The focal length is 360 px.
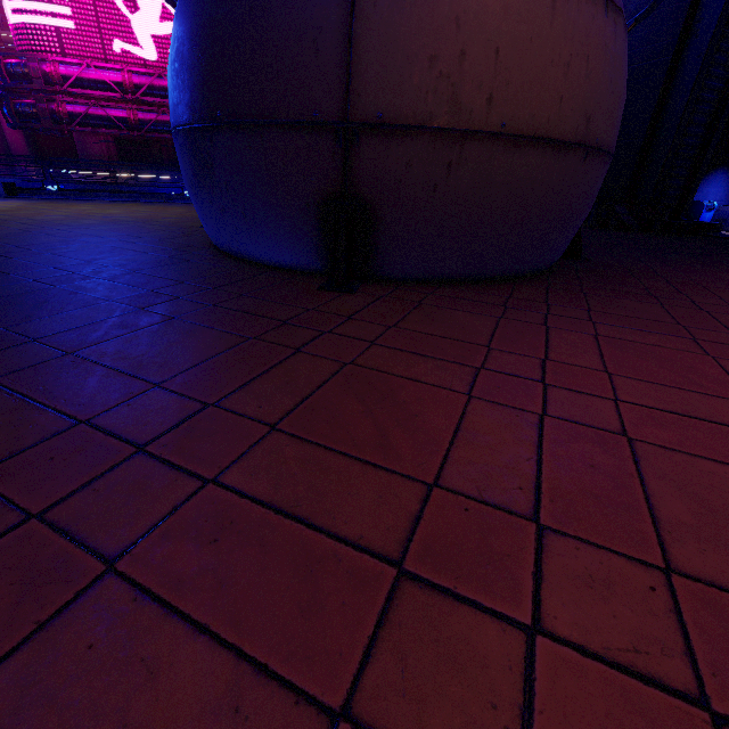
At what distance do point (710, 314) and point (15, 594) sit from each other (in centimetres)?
624

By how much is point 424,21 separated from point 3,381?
460 centimetres

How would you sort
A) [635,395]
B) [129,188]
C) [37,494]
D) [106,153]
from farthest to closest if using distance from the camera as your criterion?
1. [106,153]
2. [129,188]
3. [635,395]
4. [37,494]

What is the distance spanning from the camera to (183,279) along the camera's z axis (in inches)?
175

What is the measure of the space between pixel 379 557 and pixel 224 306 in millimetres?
3020

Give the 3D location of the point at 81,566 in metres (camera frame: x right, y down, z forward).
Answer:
(-0.96, 0.68, 1.23)

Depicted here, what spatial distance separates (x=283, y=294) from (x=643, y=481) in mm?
3550

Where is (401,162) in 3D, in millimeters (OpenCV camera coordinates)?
(407, -2223, 4008)

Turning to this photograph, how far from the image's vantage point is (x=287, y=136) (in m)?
4.07

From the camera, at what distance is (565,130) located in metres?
4.27

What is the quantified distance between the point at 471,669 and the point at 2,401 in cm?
261

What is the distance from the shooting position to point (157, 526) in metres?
1.38

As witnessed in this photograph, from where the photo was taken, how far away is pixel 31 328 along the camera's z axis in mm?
2928

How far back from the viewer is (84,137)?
33312 millimetres

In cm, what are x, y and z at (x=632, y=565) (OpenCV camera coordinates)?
(99, 74, 135)

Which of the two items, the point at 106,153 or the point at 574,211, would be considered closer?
the point at 574,211

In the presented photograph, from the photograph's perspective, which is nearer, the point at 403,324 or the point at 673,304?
the point at 403,324

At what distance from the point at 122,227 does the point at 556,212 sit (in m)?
8.39

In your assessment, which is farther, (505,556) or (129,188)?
(129,188)

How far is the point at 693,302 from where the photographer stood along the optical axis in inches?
189

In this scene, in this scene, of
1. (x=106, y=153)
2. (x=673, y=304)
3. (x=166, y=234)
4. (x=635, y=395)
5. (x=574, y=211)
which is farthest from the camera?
(x=106, y=153)

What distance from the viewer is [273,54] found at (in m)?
3.83

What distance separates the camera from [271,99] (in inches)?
157
